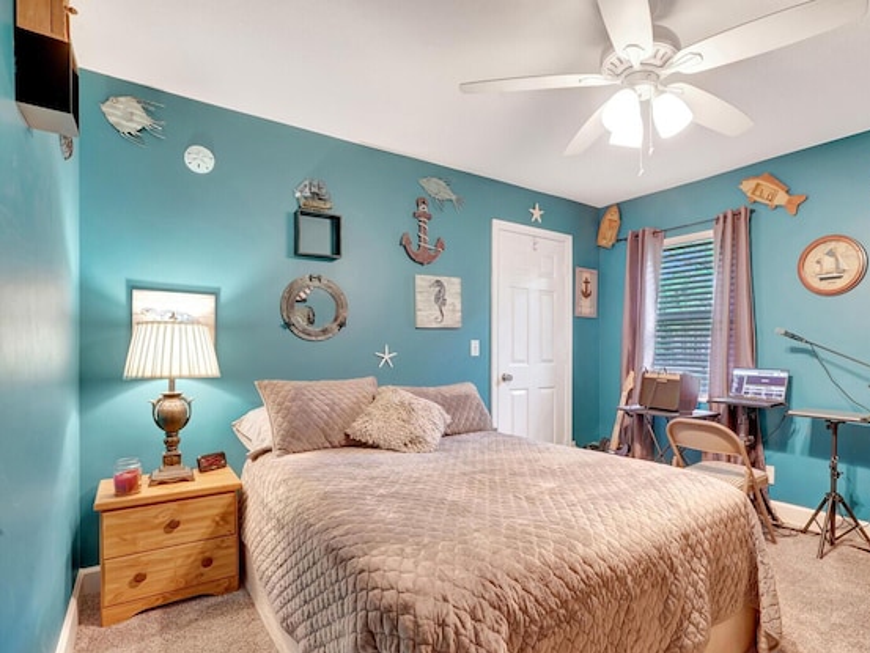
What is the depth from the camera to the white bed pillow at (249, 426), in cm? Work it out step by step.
Edge pixels: (252, 409), (269, 450)
Actual size parallel to the image plane ~ 22.8 cm
Size in pixels = sqrt((269 - 252)**2 + (450 - 409)**2) = 44 px
Focal length ~ 480 px
Depth = focal length * actual size / size in pixels = 480 * 22.8 / 44 = 248.7 cm
